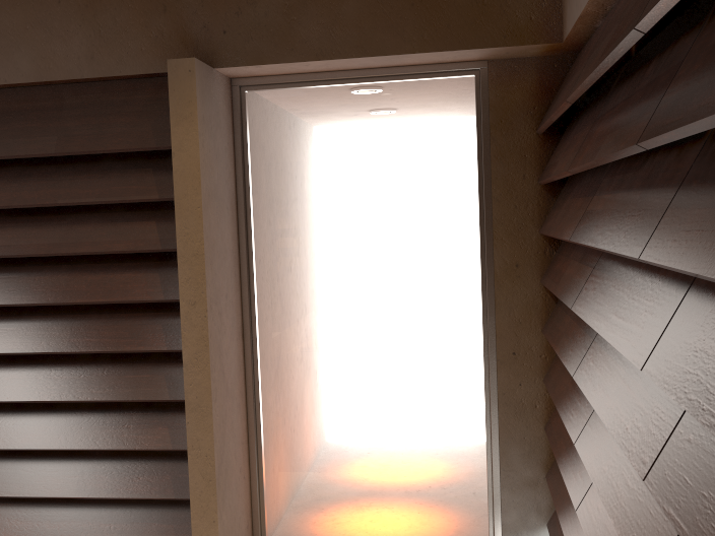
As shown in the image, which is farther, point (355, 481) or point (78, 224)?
point (355, 481)

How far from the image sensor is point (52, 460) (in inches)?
138

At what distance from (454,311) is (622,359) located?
1477mm

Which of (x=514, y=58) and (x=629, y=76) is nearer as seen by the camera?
(x=629, y=76)

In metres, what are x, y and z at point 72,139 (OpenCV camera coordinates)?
(-1.08, -0.49, 3.36)

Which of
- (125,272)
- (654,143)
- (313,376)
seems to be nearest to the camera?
(654,143)

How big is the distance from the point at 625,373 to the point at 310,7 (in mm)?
1884

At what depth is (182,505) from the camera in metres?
3.46

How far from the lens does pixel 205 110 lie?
10.5ft

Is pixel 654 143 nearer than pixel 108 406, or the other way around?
pixel 654 143

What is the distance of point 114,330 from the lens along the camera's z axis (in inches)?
134

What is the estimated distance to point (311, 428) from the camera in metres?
3.67

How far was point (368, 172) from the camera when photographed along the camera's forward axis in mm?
3578

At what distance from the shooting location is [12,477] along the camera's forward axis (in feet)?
11.4

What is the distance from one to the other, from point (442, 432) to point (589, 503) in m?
1.17

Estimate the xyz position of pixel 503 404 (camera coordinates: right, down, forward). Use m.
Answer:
(0.57, 0.53, 3.54)

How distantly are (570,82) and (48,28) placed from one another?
1.96m

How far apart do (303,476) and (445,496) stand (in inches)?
22.8

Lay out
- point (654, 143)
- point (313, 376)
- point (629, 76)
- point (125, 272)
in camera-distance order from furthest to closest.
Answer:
point (313, 376)
point (125, 272)
point (629, 76)
point (654, 143)

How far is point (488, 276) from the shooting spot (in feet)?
11.6

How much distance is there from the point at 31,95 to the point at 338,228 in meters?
1.32

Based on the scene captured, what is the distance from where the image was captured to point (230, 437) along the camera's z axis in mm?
3385

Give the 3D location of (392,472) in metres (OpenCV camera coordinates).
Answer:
(0.14, 0.83, 3.64)
